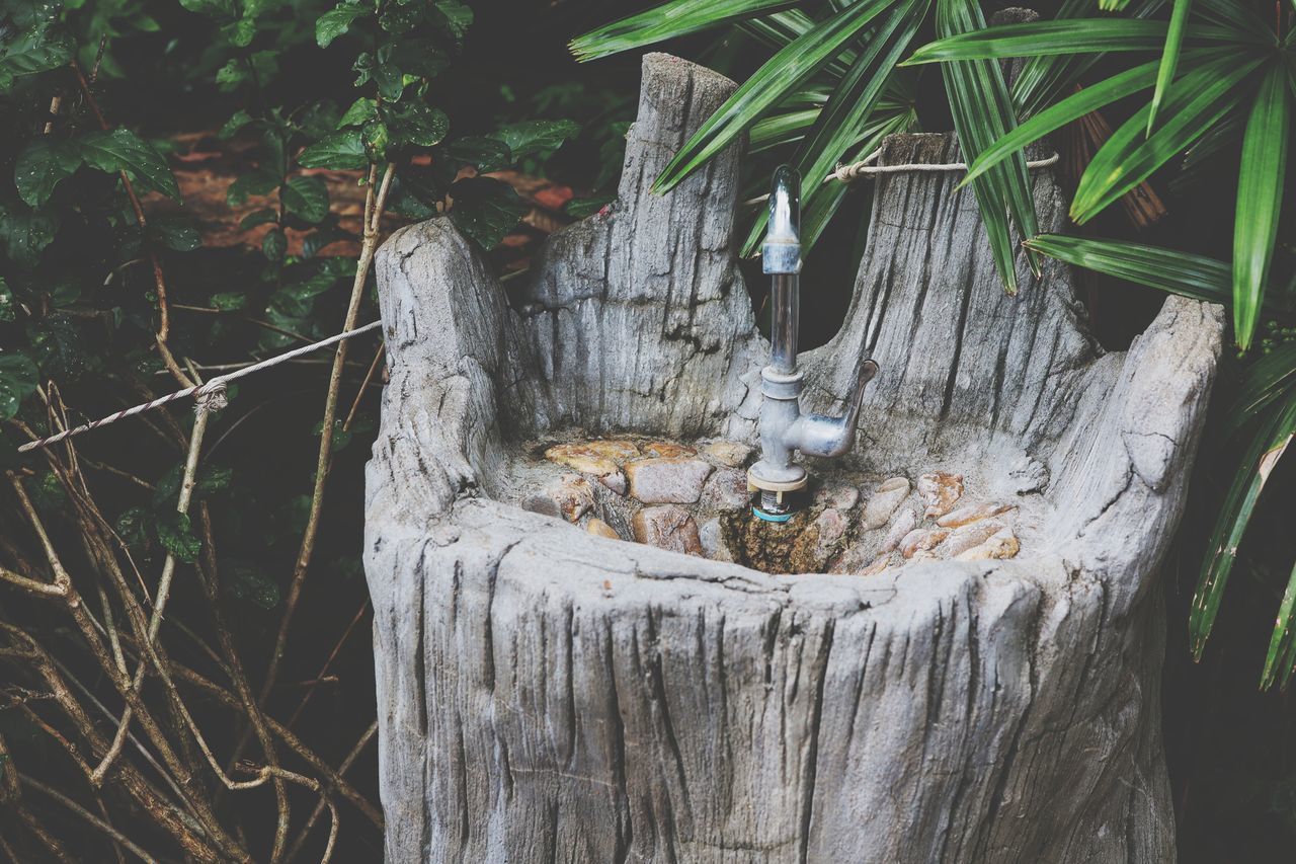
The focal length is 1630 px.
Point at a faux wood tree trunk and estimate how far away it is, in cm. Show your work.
Position in the image: (741, 651)
Edges: (366, 522), (1150, 573)
Size in pixels = √((1150 − 366)² + (573 − 522)²) = 786 px
True size ≈ 61.1 cm
Distance from the camera = focal length × true size ÷ size in pixels = 1630 × 61.1 ÷ 786 = 126.7 cm
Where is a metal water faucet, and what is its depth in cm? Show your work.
Position in the image: (786, 370)
Edges: (786, 165), (791, 516)
Size in pixels = √((791 − 786)² + (516 − 165)²) = 351 px
True size ≈ 30.5 cm
Distance from the camera = focal length × true size ÷ size in pixels = 1630 × 30.5 ÷ 351 = 141.6 cm
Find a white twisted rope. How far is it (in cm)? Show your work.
Position in the image: (203, 391)
Edges: (18, 451), (381, 323)
Size in pixels = √((381 − 18)² + (451 − 323)²) = 385 px
True size ≈ 35.9 cm
Distance from the camera = focal length × true size ÷ size in pixels = 1630 × 35.9 ÷ 385 = 152.0 cm
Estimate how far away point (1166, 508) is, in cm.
125.3
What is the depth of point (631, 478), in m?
1.472
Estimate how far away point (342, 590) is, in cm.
190.5
